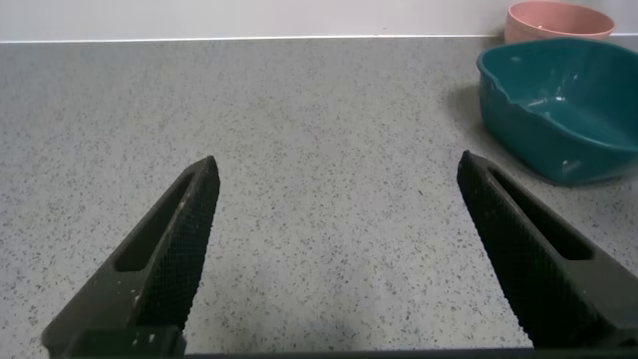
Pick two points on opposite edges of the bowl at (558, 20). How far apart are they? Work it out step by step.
Physical size ≈ 15.5 cm
Edges: (506, 22), (610, 18)
Size in the image = √((610 − 506)² + (22 − 18)²) = 104 px
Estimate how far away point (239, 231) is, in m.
0.295
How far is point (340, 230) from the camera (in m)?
0.296
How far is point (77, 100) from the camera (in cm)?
45.1
